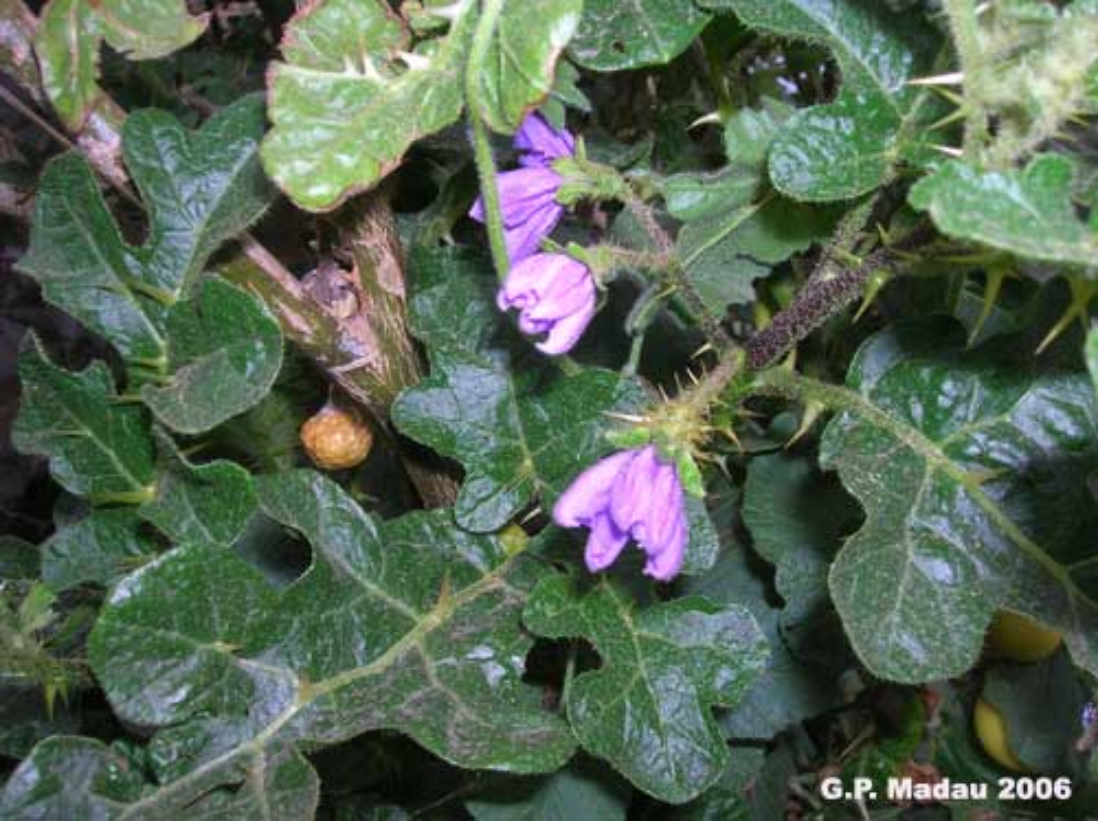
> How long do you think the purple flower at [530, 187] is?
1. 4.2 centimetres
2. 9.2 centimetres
1
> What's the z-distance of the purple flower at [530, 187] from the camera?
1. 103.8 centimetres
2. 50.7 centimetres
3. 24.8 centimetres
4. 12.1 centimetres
2
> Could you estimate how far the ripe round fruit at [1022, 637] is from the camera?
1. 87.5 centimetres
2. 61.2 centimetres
2
